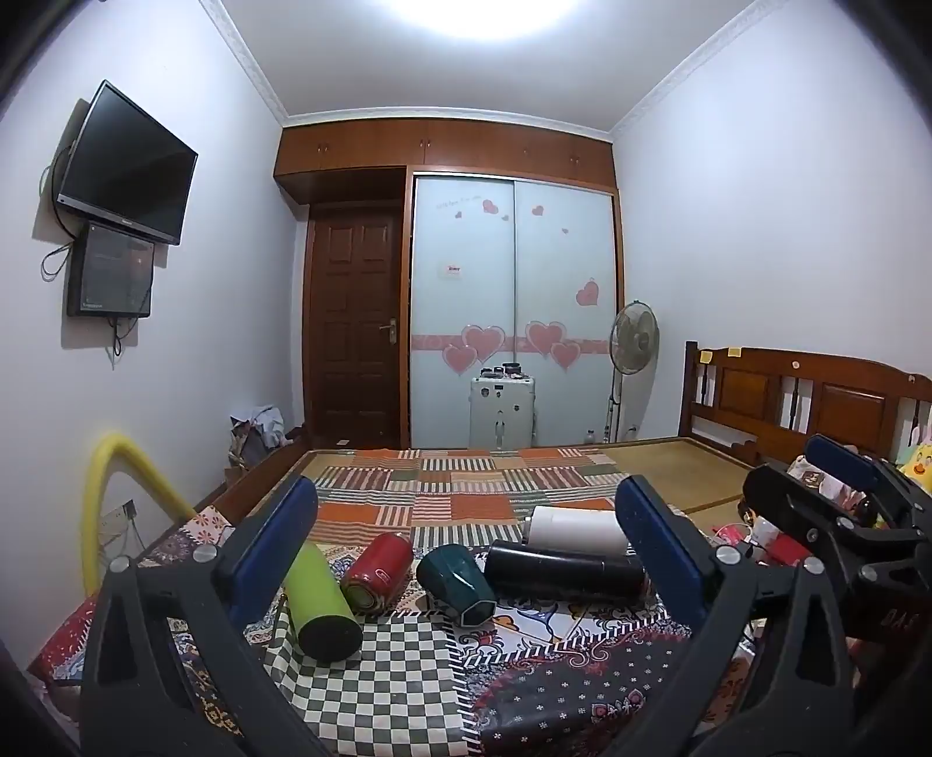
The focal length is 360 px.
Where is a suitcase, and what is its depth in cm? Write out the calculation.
Location: (502, 410)
Edges: (469, 406), (534, 407)
Size in the image = sqrt((534 - 469)**2 + (407 - 406)**2) = 65 px
Physical size ~ 37.5 cm
Depth = focal length * physical size / size in the image = 360 * 37.5 / 65 = 207.7 cm
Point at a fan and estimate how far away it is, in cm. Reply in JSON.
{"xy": [634, 344], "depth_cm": 193.2}
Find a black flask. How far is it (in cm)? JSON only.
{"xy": [565, 571], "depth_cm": 35.4}
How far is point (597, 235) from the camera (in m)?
2.394
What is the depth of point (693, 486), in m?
1.076
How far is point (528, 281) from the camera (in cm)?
238.8
